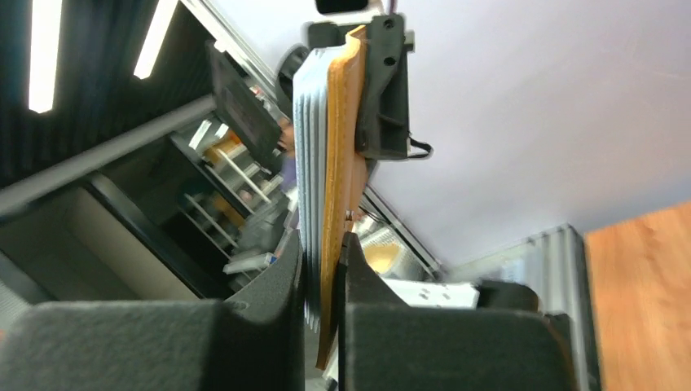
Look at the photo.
the surface at (163,255) depth from viewpoint: 387 centimetres
lens-to-surface at (220,234) distance: 447 centimetres
nearer the camera, the surface at (173,252) or the surface at (29,63): the surface at (29,63)
distance camera to the surface at (74,104): 294 centimetres
range to the surface at (375,20): 24 centimetres
distance camera to the surface at (394,35): 23 centimetres
distance from the surface at (163,255) to the surface at (220,234): 76 centimetres
